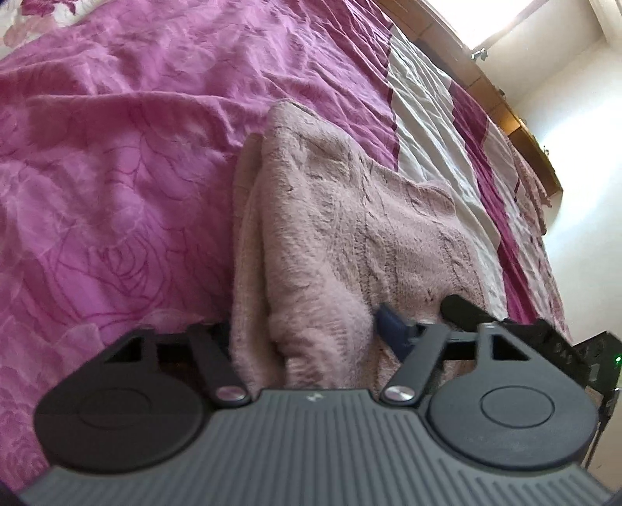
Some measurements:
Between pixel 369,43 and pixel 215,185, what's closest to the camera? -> Pixel 215,185.
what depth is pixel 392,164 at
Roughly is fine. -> 14 inches.
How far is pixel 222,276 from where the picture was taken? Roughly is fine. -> 6 inches.
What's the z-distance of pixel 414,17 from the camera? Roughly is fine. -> 63 inches.
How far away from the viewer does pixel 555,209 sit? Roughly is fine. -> 69 inches.
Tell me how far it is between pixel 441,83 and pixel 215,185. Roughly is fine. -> 36 inches.
